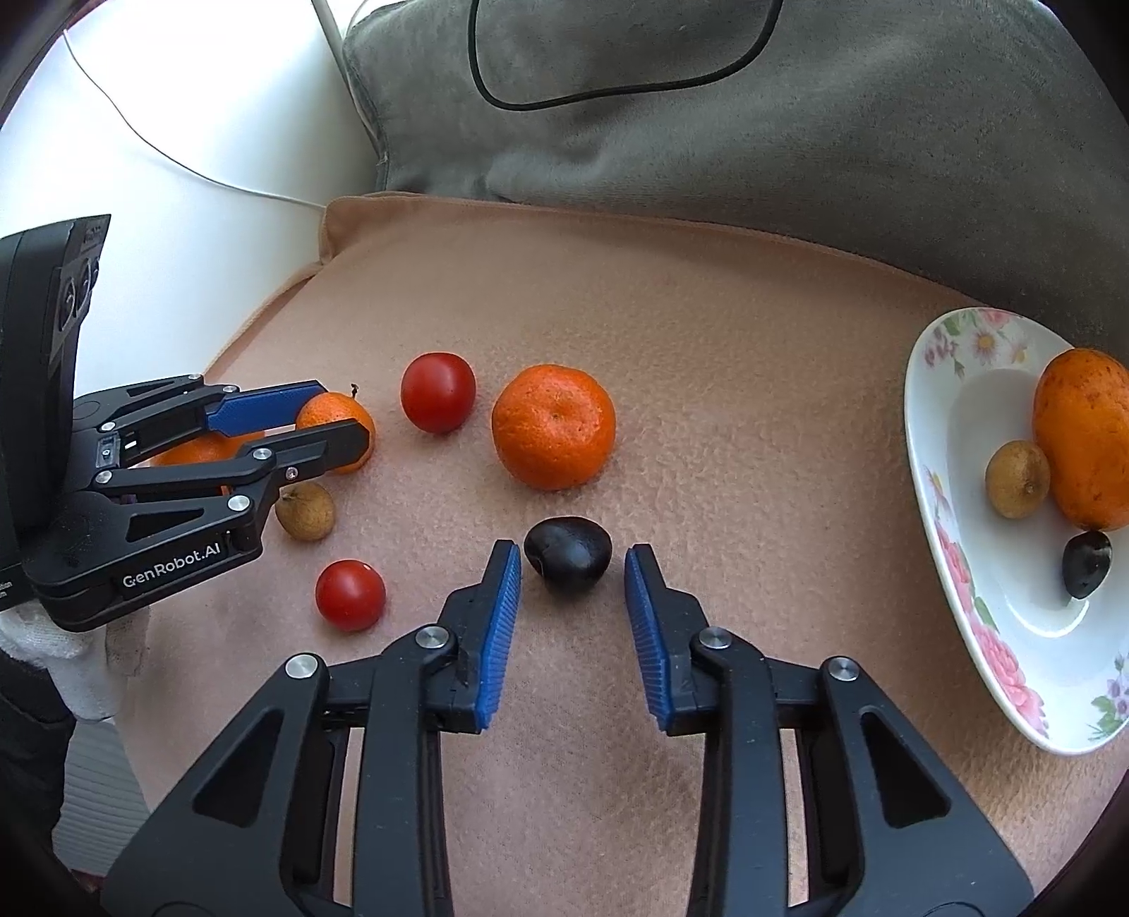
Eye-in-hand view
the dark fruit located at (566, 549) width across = 2.2 cm.
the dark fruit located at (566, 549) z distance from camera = 11.5 cm.
